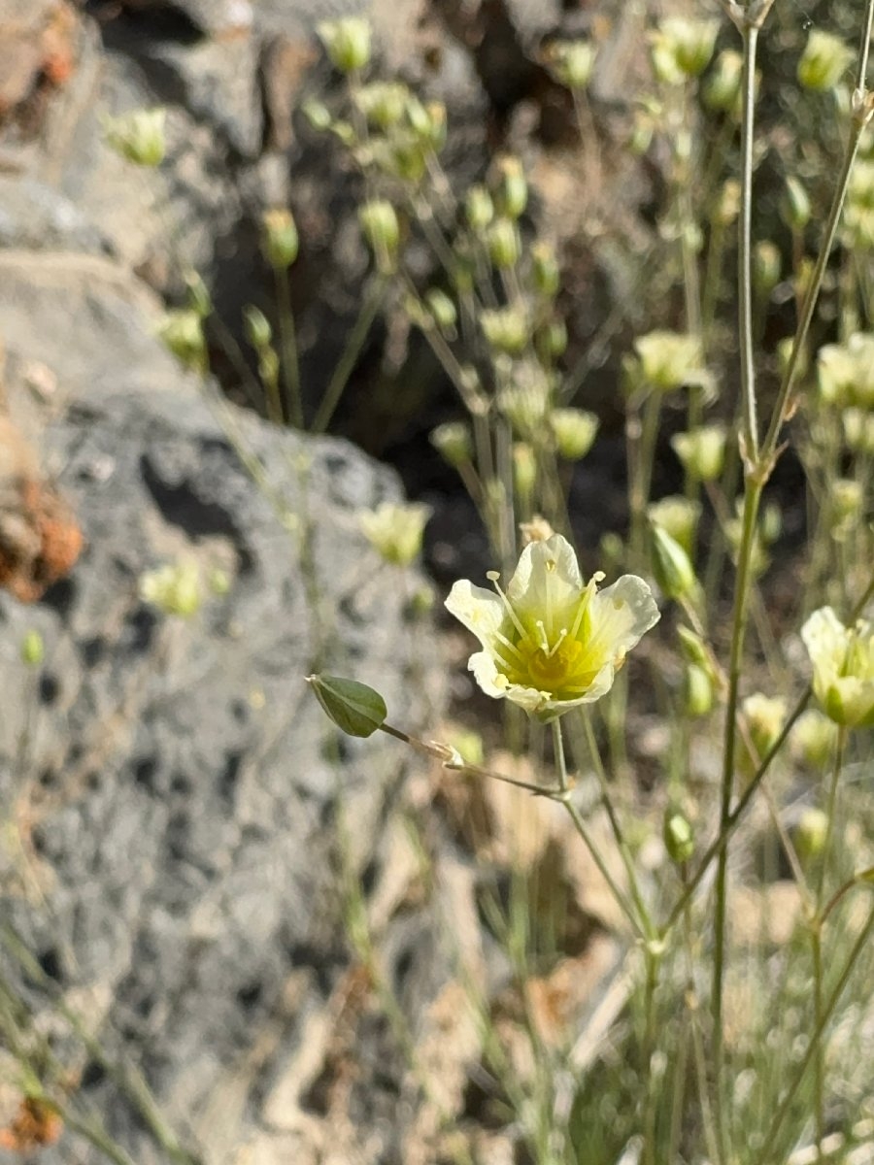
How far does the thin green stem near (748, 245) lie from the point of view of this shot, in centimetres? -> 9.8 cm
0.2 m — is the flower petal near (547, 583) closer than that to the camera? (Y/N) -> Y
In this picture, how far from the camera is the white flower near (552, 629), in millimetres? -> 106 mm
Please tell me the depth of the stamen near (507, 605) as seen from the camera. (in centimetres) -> 10.3 cm
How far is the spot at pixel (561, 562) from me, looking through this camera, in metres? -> 0.103 m
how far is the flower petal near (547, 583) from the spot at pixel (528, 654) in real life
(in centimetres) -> 0.5 cm
